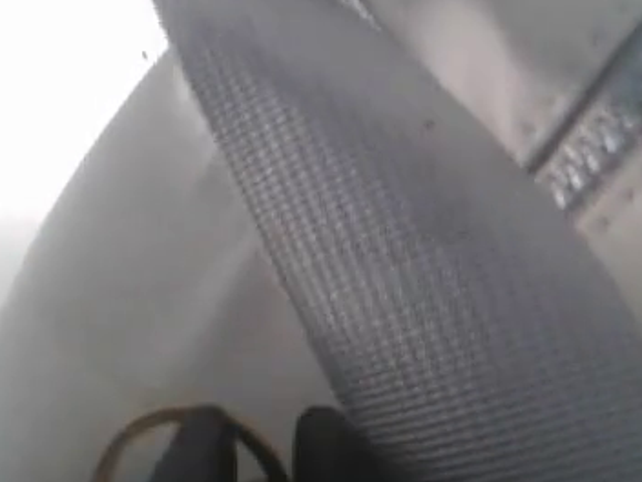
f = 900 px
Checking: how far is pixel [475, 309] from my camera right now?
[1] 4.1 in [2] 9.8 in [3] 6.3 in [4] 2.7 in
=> 1
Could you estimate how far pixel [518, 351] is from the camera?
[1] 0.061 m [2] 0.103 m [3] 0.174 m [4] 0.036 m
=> 2
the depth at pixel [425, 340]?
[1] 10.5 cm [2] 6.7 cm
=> 1
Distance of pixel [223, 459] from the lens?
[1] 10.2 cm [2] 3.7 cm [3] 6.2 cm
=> 1
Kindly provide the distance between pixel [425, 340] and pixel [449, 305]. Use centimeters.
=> 0.5 cm
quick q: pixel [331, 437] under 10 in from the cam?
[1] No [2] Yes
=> 2
